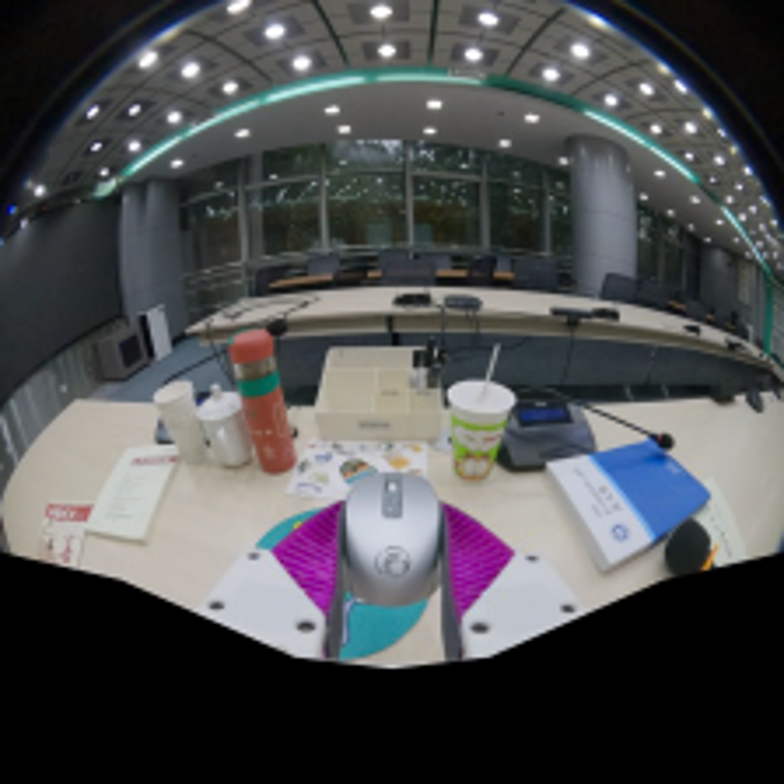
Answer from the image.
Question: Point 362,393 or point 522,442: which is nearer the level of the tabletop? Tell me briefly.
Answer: The one that's lower is point 522,442.

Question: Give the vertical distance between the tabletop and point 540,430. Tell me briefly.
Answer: Point 540,430 is 1.6 inches above the tabletop.

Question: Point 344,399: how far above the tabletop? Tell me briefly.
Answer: Relative to the tabletop, the height of point 344,399 is 2.5 inches.

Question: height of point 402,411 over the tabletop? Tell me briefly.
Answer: Measured up from the tabletop, point 402,411 is at 2.1 inches.

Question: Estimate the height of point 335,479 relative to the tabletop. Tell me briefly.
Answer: Point 335,479 is 0.0 inches above the tabletop.

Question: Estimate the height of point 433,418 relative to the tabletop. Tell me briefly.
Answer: Relative to the tabletop, the height of point 433,418 is 1.8 inches.

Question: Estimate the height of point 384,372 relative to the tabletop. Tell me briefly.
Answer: Point 384,372 is 3.6 inches above the tabletop.

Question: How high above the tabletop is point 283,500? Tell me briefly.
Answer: Relative to the tabletop, the height of point 283,500 is 0.0 inches.

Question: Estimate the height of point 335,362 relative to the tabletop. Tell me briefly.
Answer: Relative to the tabletop, the height of point 335,362 is 4.0 inches.

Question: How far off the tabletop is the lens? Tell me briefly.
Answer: The lens's height over the tabletop is 12.8 inches.

